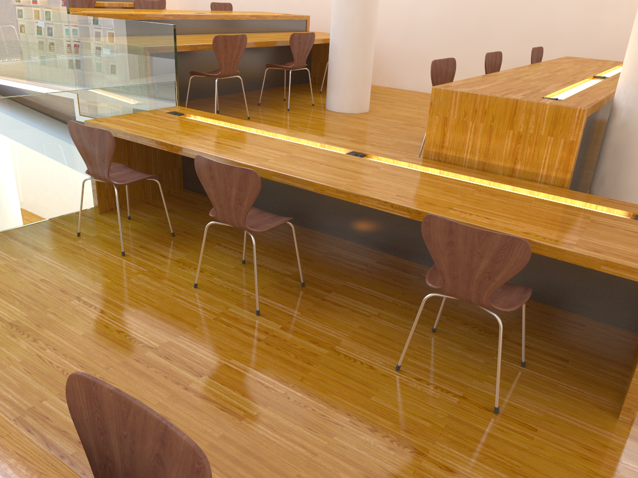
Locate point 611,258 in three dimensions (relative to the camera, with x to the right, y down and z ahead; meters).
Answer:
(1.01, 0.07, 1.91)

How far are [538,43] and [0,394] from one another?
5.82 m

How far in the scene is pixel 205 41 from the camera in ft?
15.3

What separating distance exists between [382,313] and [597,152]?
1.73m

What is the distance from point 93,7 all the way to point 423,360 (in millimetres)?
6288

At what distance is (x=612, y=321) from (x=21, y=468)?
2580 mm

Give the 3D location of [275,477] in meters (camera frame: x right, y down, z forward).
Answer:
(-0.13, 0.74, 1.72)

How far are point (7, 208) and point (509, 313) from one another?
287 cm

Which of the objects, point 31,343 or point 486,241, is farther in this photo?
point 31,343

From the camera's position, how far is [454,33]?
6.31 metres

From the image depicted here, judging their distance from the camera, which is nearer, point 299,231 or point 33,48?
point 299,231

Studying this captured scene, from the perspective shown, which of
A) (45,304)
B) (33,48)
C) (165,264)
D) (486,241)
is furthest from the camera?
(33,48)

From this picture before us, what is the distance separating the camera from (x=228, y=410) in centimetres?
199

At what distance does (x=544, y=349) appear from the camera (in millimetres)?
2453

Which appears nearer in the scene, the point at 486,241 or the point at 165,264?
the point at 486,241

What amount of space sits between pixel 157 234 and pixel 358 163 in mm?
1340

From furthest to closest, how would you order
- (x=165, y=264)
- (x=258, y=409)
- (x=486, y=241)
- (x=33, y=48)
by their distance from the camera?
(x=33, y=48)
(x=165, y=264)
(x=258, y=409)
(x=486, y=241)

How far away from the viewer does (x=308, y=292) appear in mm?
2802

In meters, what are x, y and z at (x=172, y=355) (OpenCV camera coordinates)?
(-0.60, 0.48, 2.27)

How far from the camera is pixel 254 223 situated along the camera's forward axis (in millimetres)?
2633

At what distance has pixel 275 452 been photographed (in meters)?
1.81

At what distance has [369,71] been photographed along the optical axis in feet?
17.1

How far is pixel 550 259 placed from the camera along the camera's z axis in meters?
2.74
